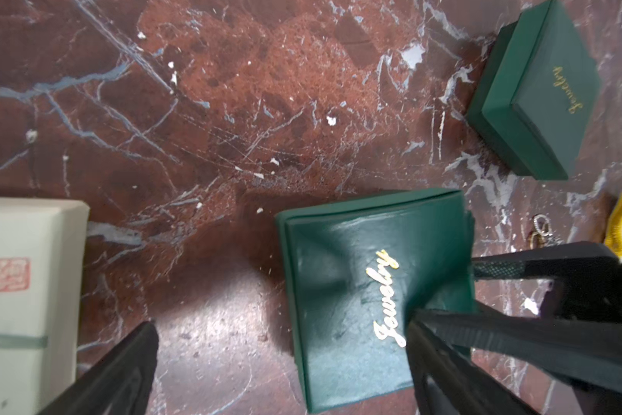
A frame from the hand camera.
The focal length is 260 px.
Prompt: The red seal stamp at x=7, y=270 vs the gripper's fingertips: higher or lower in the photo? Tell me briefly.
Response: In the photo, the red seal stamp at x=7, y=270 appears higher than the gripper's fingertips.

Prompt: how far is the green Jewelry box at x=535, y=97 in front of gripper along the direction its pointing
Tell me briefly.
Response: Approx. 0.111 meters.

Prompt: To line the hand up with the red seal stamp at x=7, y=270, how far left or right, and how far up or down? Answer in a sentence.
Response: Correction is 0.076 meters left and 0.037 meters up.

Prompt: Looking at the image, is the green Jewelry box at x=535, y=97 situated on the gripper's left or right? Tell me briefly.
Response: Easy: right.

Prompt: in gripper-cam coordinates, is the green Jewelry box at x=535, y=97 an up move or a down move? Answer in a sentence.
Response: Move the hand up.

